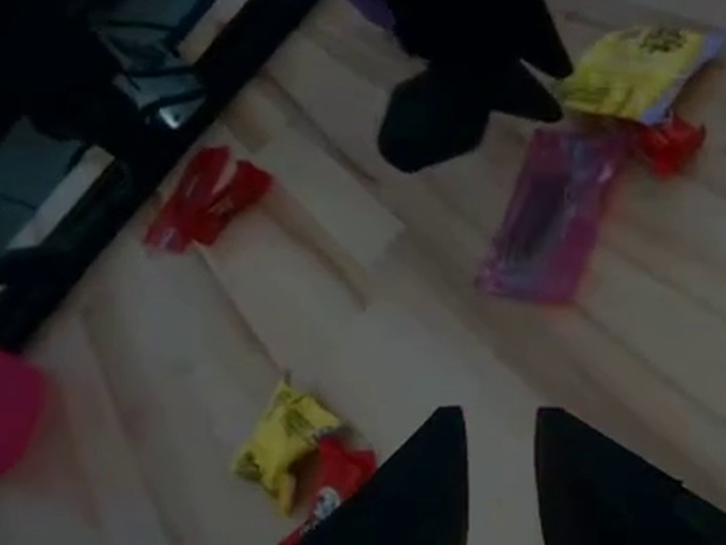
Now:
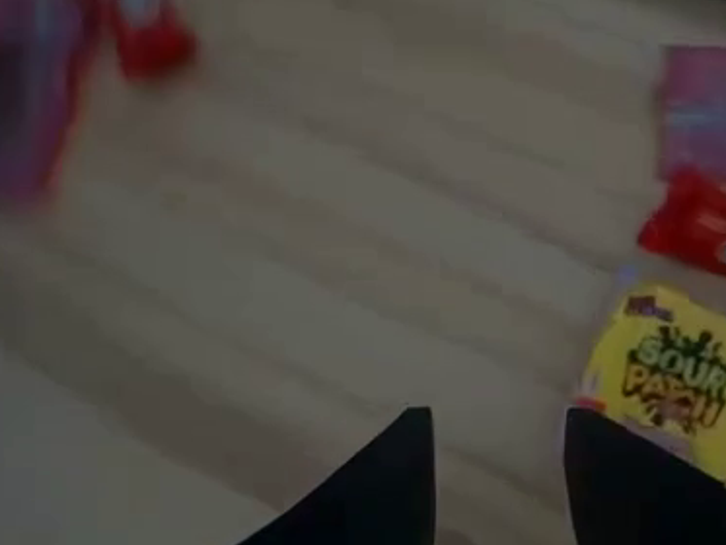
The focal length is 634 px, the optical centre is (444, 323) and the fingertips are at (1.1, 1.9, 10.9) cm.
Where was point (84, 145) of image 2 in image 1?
[614, 239]
